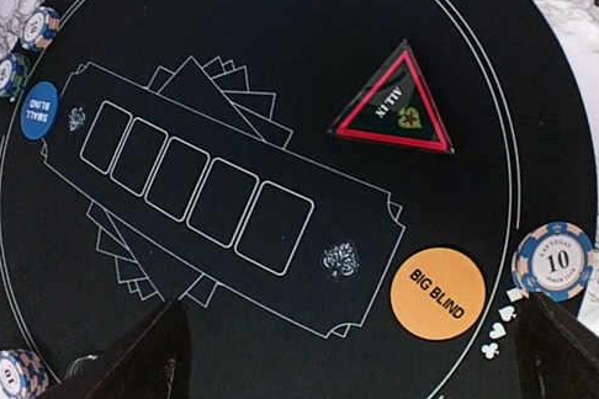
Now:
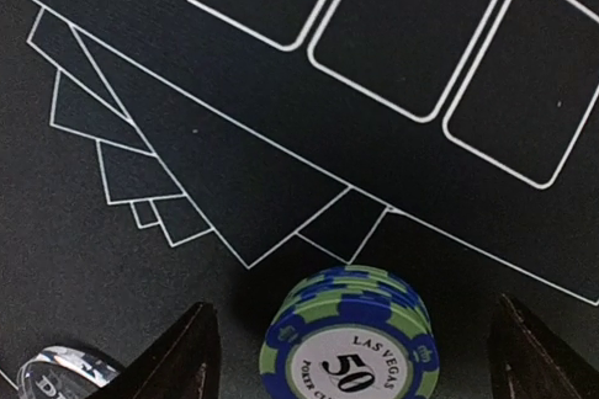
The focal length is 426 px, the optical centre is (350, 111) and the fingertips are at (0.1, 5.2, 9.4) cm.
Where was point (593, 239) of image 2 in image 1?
[313, 301]
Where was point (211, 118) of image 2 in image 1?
[155, 247]
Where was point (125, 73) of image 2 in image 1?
[125, 229]
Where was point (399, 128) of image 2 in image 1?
[218, 250]
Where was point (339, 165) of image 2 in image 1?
[199, 265]
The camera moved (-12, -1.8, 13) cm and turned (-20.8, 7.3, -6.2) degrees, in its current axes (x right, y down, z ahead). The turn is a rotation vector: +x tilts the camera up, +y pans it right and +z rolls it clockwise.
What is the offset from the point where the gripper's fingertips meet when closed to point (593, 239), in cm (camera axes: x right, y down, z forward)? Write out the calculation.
Match in image 1: (313, 301)
Lens distortion: too large to triangulate
Depth by eye ≈ 9.8 cm
Right of the camera ≈ 6.5 cm
Down from the camera ≈ 3.4 cm
Offset = (right, down, depth) − fingertips = (6.5, 3.4, 9.8) − (0.1, 5.2, 9.4) = (6.4, -1.8, 0.4) cm
Between the fingers? no
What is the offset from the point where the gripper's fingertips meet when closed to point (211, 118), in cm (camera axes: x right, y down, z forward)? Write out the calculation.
Match in image 1: (155, 247)
Lens distortion: too large to triangulate
Depth by eye ≈ 9.9 cm
Right of the camera ≈ -3.4 cm
Down from the camera ≈ 0.2 cm
Offset = (right, down, depth) − fingertips = (-3.4, 0.2, 9.9) − (0.1, 5.2, 9.4) = (-3.5, -5.0, 0.5) cm
Between the fingers? no
